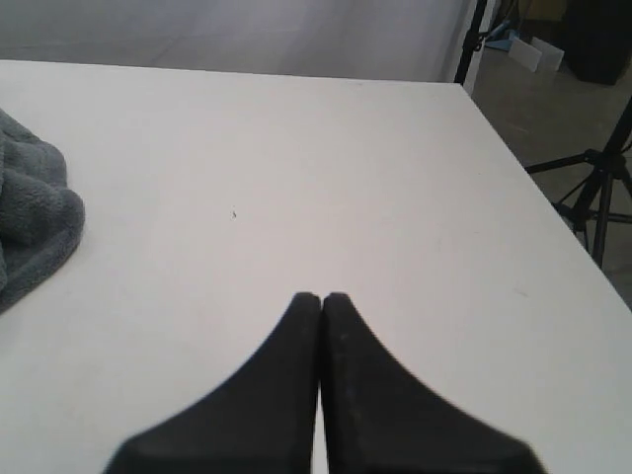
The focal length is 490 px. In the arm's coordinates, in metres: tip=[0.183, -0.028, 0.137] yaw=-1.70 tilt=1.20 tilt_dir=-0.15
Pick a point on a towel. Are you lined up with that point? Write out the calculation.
Towel: at (35, 222)
Spot straight below the gripper: below the image
Error right in the image ≈ -0.179 m
Error up in the image ≈ 0.178 m
Image right, in the arm's axes = (cos(yaw), sin(yaw)) = (cos(-1.70), sin(-1.70)) = (-0.129, -0.992)
Image up, in the arm's axes = (-sin(yaw), cos(yaw)) = (0.992, -0.129)
Move = error right × image right + error up × image up = -0.179 × (-0.129, -0.992) + 0.178 × (0.992, -0.129) = (0.200, 0.155) m
Target = tip + move = (0.183, -0.028) + (0.200, 0.155) = (0.383, 0.127) m
Length of the move = √(0.200² + 0.155²) = 0.253 m
Lined up (within 0.02 m)? 0.253 ≥ 0.02, so no
